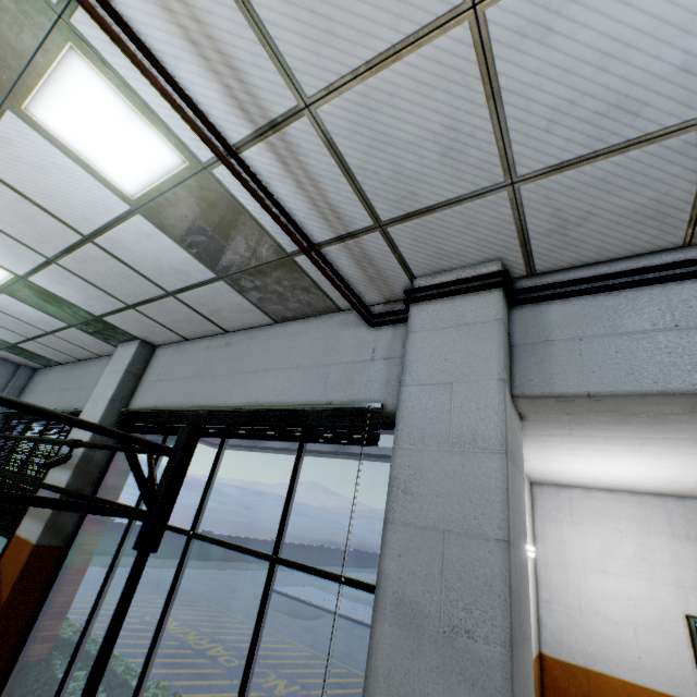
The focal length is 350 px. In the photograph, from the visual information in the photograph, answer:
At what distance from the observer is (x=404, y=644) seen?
1776 mm

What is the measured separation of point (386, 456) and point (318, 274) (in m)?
2.31

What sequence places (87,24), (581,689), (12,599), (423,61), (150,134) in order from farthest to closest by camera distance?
(12,599) → (581,689) → (150,134) → (87,24) → (423,61)

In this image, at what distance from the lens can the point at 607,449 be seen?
289cm

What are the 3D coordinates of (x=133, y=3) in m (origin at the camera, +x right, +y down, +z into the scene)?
(-1.00, -1.61, 1.62)

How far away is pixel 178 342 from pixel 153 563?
1698cm

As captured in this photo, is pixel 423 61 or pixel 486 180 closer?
pixel 423 61

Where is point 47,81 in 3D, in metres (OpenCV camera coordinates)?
(-1.75, -1.55, 2.02)

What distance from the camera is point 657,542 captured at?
3.76m

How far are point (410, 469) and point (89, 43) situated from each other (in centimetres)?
294

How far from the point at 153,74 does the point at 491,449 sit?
2584 millimetres

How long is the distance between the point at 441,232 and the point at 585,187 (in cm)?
85

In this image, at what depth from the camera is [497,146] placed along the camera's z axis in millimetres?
1893

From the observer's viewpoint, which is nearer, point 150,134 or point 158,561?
point 150,134

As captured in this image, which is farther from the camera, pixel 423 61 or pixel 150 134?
pixel 150 134

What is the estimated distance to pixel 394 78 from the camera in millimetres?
1701

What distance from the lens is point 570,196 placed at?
2068 mm

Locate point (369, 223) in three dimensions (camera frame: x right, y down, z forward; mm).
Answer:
(154, -904, 2527)

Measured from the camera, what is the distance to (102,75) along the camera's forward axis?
194 cm

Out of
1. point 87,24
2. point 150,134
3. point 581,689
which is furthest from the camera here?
point 581,689

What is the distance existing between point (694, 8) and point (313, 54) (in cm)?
153

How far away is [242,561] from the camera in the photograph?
2261cm

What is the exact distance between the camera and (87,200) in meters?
2.85
